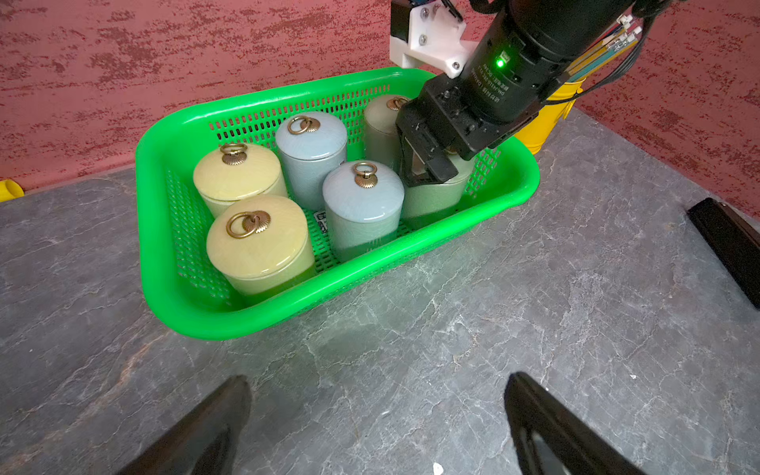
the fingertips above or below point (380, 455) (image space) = Above
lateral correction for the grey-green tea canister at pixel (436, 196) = Right
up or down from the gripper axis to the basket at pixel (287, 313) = Down
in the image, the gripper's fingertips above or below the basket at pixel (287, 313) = Below
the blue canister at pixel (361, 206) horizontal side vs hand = Left
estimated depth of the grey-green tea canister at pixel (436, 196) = 29cm
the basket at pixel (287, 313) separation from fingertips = 10cm
